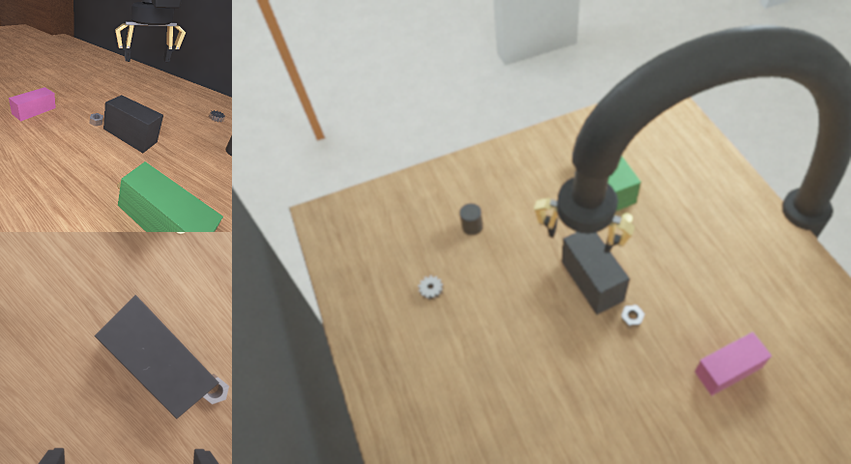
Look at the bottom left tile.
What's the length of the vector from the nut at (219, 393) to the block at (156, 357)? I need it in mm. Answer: It comes to 128 millimetres.
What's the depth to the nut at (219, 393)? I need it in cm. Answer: Roughly 27.8 centimetres.
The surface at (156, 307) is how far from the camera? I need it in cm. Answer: It's about 27.9 centimetres away.
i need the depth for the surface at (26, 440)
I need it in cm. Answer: Around 33.1 centimetres.
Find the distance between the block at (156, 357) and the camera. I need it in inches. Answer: I'd estimate 8.3 inches.
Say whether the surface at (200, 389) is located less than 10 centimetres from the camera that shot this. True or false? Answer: false
